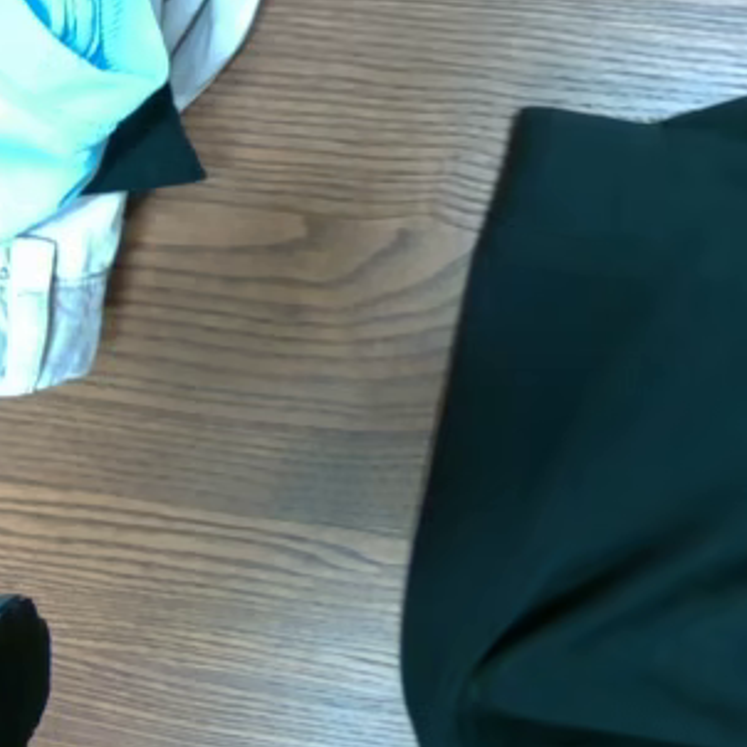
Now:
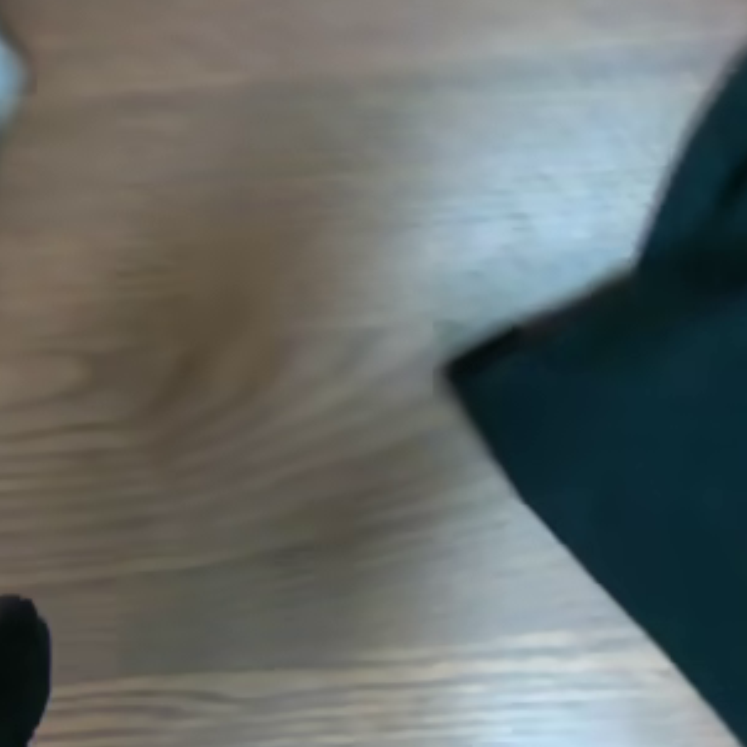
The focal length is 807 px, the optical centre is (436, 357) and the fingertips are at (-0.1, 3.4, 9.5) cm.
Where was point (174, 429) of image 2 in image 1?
[368, 298]
